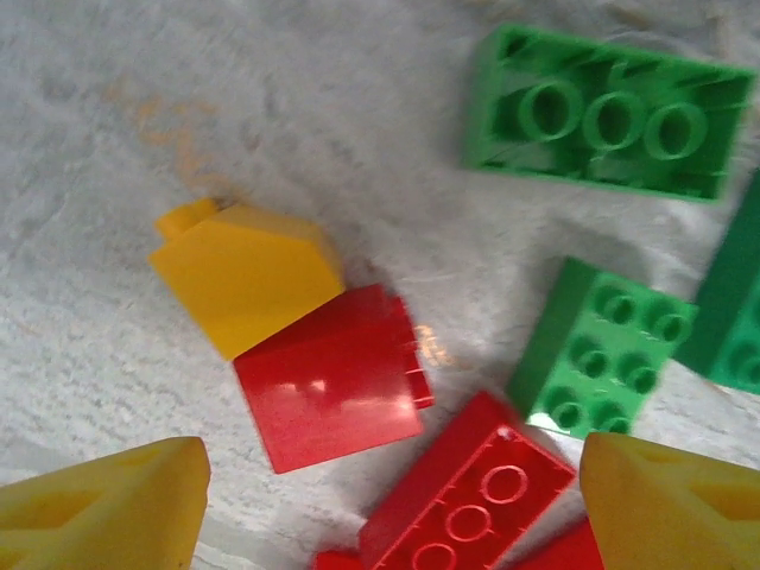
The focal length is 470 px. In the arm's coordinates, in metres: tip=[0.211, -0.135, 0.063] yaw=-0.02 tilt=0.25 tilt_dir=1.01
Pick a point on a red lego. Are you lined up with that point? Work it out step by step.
Red lego: pixel (327, 398)
Where the gripper would land: (381, 409)
Error right in the picture ~ -0.013 m
Error up in the picture ~ 0.004 m
Picture right, in the arm's axes = (cos(yaw), sin(yaw)) = (cos(-0.02), sin(-0.02)) = (1.000, -0.020)
Picture up, in the arm's axes = (-sin(yaw), cos(yaw)) = (0.020, 1.000)
Move = error right * picture right + error up * picture up = -0.013 * (1.000, -0.020) + 0.004 * (0.020, 1.000) = (-0.013, 0.004) m
Goal = tip + move = (0.211, -0.135) + (-0.013, 0.004) = (0.198, -0.131) m
Length of the move = sqrt((-0.013)**2 + 0.004**2) = 0.014 m
Lined up (within 0.02 m)? 0.014 < 0.02, so yes
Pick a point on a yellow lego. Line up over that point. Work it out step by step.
Yellow lego: pixel (244, 273)
Where the gripper would land: (381, 409)
Error right in the picture ~ -0.030 m
Error up in the picture ~ 0.035 m
Picture right, in the arm's axes = (cos(yaw), sin(yaw)) = (cos(-0.02), sin(-0.02)) = (1.000, -0.020)
Picture up, in the arm's axes = (-sin(yaw), cos(yaw)) = (0.020, 1.000)
Move = error right * picture right + error up * picture up = -0.030 * (1.000, -0.020) + 0.035 * (0.020, 1.000) = (-0.029, 0.036) m
Goal = tip + move = (0.211, -0.135) + (-0.029, 0.036) = (0.182, -0.099) m
Length of the move = sqrt((-0.029)**2 + 0.036**2) = 0.046 m
Lined up before the move (within 0.02 m)? 0.046 >= 0.02, so no
